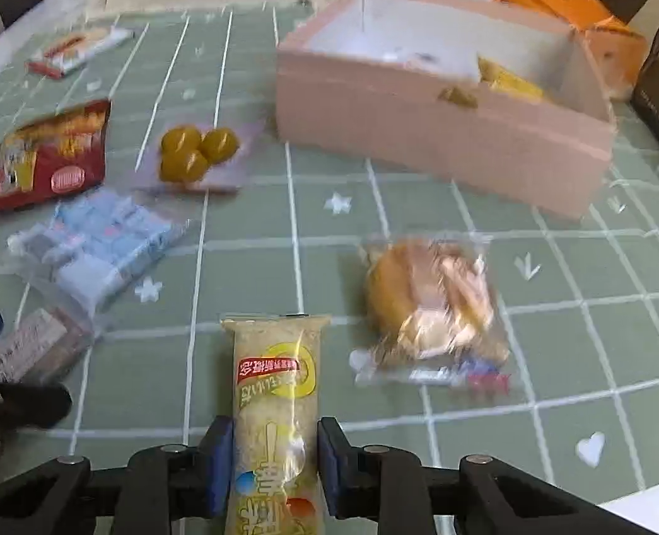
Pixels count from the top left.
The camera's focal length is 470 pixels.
closer to camera: point (x=334, y=477) or point (x=232, y=229)? Return JSON.
=> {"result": "point (x=334, y=477)"}
Is the gap between the camera and point (x=371, y=246) smaller than 30 centimetres? Return JSON.
=> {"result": true}
distance camera point (x=570, y=240)
Report lengths in cm. Return JSON.
=> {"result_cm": 24.3}
Ranking point (x=432, y=155) and point (x=340, y=523) by distance from the camera, which comes out farther? Return JSON.
=> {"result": "point (x=432, y=155)"}
